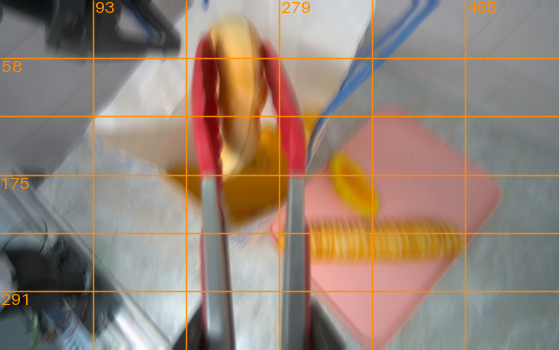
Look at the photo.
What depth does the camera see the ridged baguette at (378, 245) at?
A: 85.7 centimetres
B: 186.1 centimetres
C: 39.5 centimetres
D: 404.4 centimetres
C

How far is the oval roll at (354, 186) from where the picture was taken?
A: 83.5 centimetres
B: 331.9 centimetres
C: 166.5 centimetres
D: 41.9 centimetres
D

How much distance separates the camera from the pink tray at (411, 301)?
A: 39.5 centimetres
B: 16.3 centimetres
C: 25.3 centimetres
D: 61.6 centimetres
A

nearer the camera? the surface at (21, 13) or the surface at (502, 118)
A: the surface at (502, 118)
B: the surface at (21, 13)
B

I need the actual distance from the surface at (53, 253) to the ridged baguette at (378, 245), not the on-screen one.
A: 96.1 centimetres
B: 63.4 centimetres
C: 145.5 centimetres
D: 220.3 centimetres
B

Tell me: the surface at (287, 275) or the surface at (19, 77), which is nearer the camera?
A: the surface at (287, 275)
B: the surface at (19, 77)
A

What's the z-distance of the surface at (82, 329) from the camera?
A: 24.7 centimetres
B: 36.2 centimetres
B

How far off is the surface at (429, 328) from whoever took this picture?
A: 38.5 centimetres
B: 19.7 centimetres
A

